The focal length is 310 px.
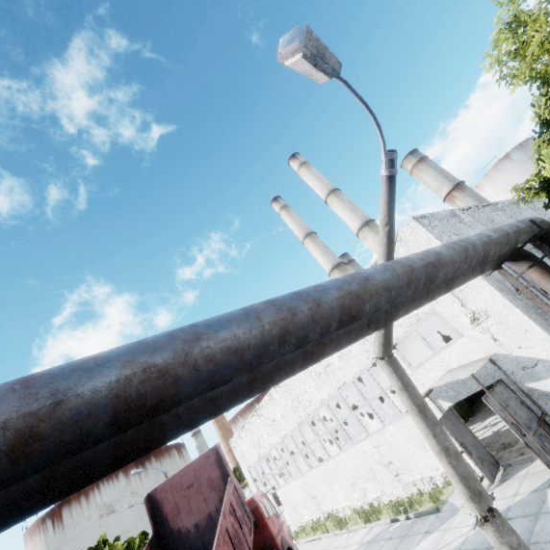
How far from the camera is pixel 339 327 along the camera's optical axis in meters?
3.35

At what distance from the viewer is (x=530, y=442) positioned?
8848 millimetres

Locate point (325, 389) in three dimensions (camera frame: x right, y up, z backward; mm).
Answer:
(2684, -6177, -16642)

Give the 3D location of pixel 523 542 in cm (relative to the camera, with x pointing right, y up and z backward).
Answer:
(423, -456, -533)

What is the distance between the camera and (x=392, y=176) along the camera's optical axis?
5.64 meters

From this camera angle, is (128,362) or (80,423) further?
(128,362)

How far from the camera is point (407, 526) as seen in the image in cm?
1127

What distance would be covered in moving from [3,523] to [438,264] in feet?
17.7

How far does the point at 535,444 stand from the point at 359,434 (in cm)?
1753

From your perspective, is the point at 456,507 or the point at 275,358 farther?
the point at 456,507

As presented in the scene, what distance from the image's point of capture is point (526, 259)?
9229mm

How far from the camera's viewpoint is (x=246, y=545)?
8.65 metres

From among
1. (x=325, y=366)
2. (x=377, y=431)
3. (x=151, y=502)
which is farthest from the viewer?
(x=325, y=366)

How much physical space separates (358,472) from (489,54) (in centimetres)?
1764

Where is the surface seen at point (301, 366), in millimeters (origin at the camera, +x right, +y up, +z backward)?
(325, -1155, -3890)

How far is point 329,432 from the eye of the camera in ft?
56.3

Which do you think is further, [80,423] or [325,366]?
[325,366]

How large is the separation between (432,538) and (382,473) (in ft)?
17.8

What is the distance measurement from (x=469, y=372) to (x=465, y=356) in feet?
4.96

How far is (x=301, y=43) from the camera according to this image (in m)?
3.75

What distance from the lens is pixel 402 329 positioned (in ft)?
40.6

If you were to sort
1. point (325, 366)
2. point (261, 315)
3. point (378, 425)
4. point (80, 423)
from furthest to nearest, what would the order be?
point (378, 425)
point (325, 366)
point (261, 315)
point (80, 423)

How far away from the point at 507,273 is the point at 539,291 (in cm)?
401
